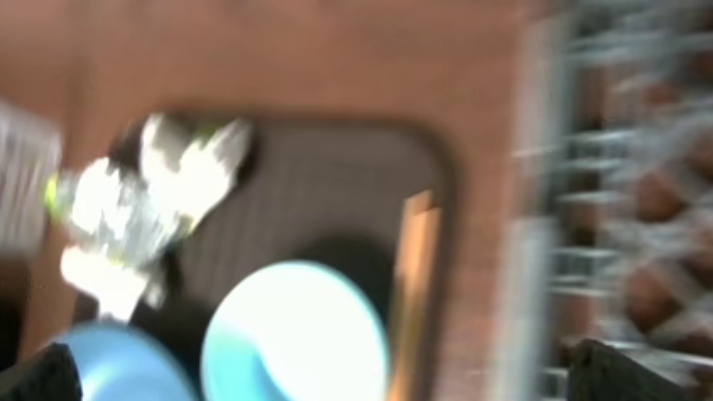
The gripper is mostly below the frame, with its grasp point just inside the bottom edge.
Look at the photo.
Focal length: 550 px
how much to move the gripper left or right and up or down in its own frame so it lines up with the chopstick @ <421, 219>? right by 6.9 centimetres / down by 9.4 centimetres
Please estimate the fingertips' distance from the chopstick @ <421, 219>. 27.1 centimetres
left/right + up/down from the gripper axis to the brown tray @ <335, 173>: right by 1.4 centimetres / down by 8.3 centimetres
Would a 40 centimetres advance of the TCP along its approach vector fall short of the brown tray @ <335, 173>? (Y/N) N
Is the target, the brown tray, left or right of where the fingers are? right
